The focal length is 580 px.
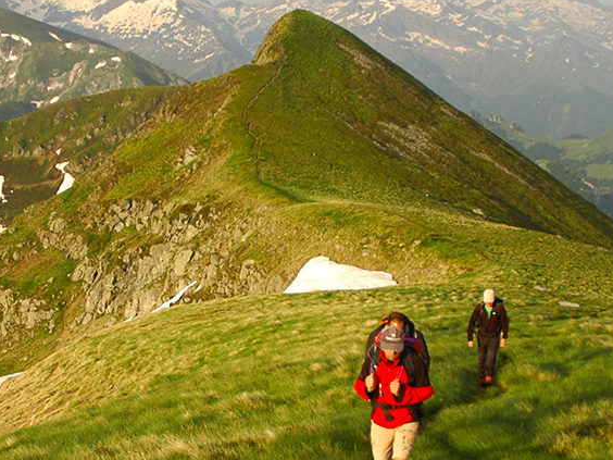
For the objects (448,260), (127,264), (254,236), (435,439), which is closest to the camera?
(435,439)

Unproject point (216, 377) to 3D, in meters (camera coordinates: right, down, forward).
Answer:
(-2.97, 4.86, 18.17)

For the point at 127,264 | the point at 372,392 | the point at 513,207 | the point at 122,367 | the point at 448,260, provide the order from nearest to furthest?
1. the point at 372,392
2. the point at 122,367
3. the point at 448,260
4. the point at 127,264
5. the point at 513,207

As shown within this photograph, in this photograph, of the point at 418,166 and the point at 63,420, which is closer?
the point at 63,420

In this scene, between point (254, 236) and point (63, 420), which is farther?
point (254, 236)

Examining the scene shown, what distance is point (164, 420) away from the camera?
1295cm

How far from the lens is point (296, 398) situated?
13.8 metres

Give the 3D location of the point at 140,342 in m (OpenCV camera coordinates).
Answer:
(-8.46, 5.69, 27.73)

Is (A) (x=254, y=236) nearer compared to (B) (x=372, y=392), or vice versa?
(B) (x=372, y=392)

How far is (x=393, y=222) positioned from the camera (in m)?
45.9

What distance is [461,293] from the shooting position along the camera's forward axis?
29392 millimetres

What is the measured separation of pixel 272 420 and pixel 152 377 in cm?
1108

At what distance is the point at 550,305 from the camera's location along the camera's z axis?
1063 inches

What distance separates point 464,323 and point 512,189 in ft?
228

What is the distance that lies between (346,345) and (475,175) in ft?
233

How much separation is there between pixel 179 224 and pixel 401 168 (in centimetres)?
2847

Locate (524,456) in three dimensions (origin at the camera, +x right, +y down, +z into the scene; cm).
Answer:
(311, 338, 890)

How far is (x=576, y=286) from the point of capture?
3415 centimetres

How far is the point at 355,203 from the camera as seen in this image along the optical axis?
54338 millimetres

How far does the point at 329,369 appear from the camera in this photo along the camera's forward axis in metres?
16.4

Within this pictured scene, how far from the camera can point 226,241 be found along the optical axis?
58.4 meters

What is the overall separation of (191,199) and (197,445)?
61.8 meters

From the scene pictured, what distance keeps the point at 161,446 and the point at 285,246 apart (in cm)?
4209
